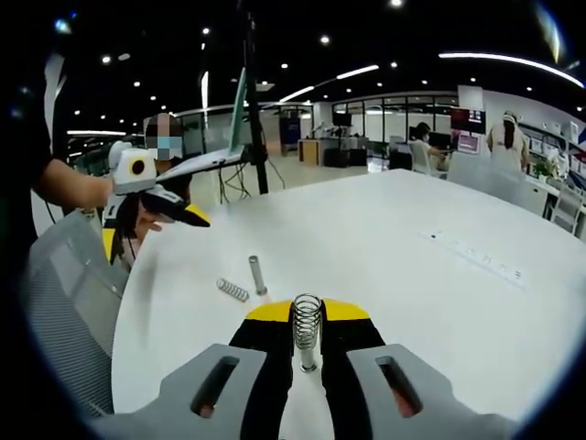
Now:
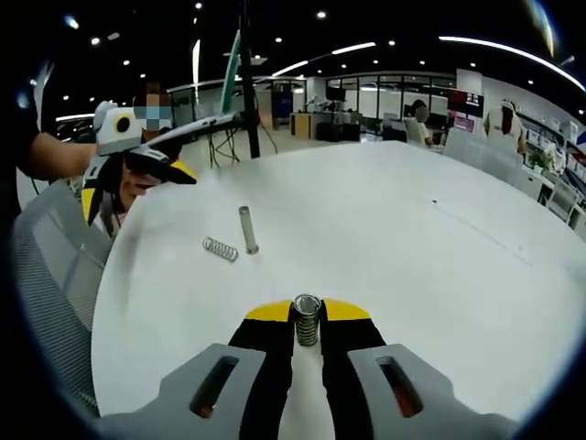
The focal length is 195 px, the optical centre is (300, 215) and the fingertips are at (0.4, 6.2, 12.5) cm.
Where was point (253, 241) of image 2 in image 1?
[262, 284]
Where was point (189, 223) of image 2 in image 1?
[203, 261]
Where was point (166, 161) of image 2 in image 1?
[180, 204]
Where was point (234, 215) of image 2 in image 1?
[245, 260]
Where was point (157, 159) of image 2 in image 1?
[171, 202]
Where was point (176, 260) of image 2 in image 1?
[191, 298]
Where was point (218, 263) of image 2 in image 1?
[230, 302]
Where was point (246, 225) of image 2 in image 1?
[256, 271]
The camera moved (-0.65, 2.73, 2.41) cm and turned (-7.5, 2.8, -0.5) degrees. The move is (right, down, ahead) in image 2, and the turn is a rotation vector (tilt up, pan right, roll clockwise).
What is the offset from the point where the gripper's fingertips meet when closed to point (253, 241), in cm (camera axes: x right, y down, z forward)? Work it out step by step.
Match in image 1: (262, 284)
Lens distortion: too large to triangulate
Depth by eye ~ 21.7 cm
Right of the camera ~ -5.4 cm
Down from the camera ~ 3.0 cm
Offset = (right, down, depth) - fingertips = (-5.4, 3.0, 21.7) - (0.4, 6.2, 12.5) = (-5.8, -3.2, 9.2) cm
Is that point where the fingertips would close? no
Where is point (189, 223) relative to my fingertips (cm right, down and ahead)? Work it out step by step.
Match in image 1: (203, 261)
Lens distortion: too large to triangulate
Depth by eye ~ 28.3 cm
Right of the camera ~ -18.2 cm
Down from the camera ~ 1.3 cm
Offset = (right, down, depth) - fingertips = (-18.2, 1.3, 28.3) - (0.4, 6.2, 12.5) = (-18.6, -4.9, 15.8) cm
Is that point where the fingertips would close? no
